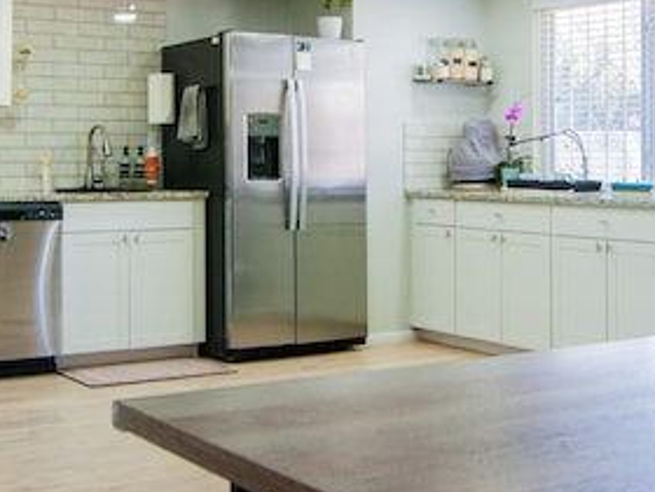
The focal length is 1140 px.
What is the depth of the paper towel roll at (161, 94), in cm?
658.6
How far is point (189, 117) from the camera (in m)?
6.336
